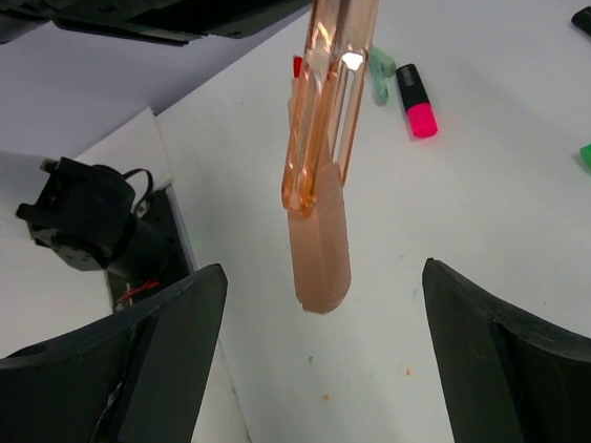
(1) Width across the pink-capped highlighter located at <423, 125>, please.
Solution: About 27 mm.
(2) If I'm looking through this camera, how far away is the pink-capped highlighter located at <423, 125>?
Solution: Its depth is about 415 mm.
